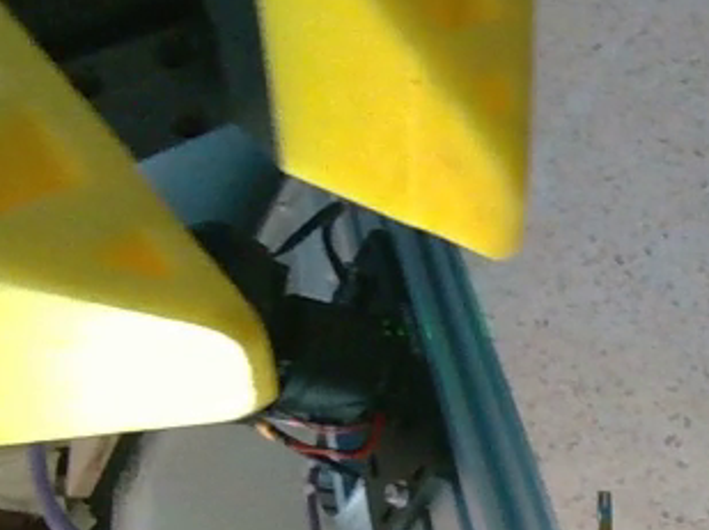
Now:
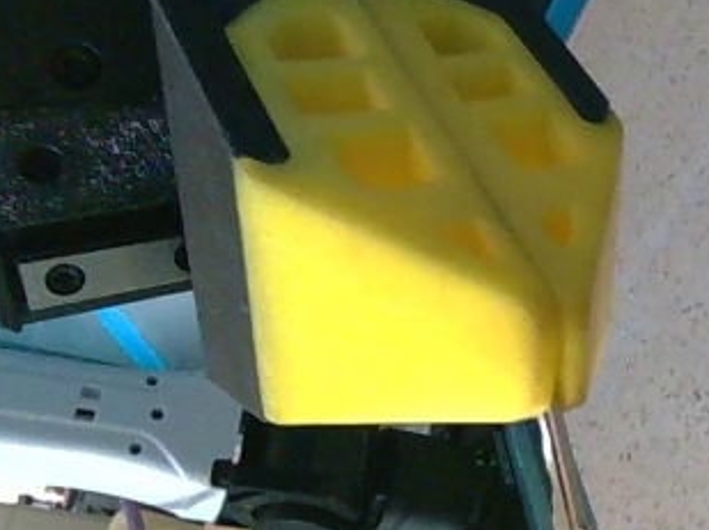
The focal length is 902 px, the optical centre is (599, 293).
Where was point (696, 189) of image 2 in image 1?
[623, 58]
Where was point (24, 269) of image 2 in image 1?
moved
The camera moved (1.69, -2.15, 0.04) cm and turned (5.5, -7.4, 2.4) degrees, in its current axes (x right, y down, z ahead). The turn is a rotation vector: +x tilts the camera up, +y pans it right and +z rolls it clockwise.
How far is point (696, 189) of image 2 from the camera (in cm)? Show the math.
Same point in image 1: (623, 58)
Lens distortion: small
Without the rotation = (623, 58) rotated by (-5.5, 7.4, -2.4) degrees = (731, 143)
Disparity in y = 143 - 189 = -46 px
Pixels from centre = 143 - 293 = -150 px
Depth = (focal length * move down - pixels from centre * move ahead) / disparity = (902 * (-2.15) - (-150) * 0.04) / (-46) = (-1939.3 - (-6)) / (-46) = -1933.3 / (-46) = 42.0 cm
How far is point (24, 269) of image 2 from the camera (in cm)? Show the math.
Same point in image 1: it moved, so can't triangulate
Estimated depth ≈ 14.2 cm
